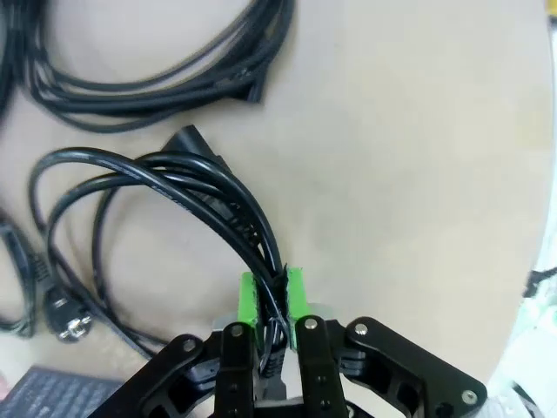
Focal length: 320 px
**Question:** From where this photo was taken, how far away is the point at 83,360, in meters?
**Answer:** 0.230

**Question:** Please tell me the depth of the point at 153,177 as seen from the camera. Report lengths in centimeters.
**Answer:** 11.5

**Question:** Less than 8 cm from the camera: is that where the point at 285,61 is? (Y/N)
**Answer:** N

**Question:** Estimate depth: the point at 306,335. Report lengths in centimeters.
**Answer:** 9.8

